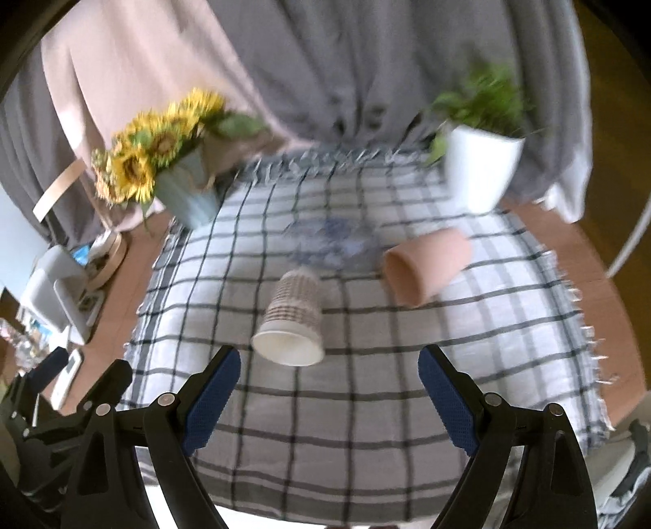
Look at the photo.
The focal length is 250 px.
(1) Which way along the image's horizontal axis does the checked cloth at (344, 440) need to go to meet the white plant pot at (480, 162)? Reply with left or right.
Solution: Right.
(2) To put the white plant pot at (480, 162) at the paper cup at (288, 337), which way in the frame must it move? Answer with up or down.
Solution: Down.
(3) Toward which side of the frame must the white plant pot at (480, 162) be moved to get to the paper cup at (288, 337)? Say left or right.
Solution: Left.
(4) What horizontal direction, left or right, takes the pink cup at (421, 265) to the paper cup at (288, 337) in this picture?
Solution: Left.
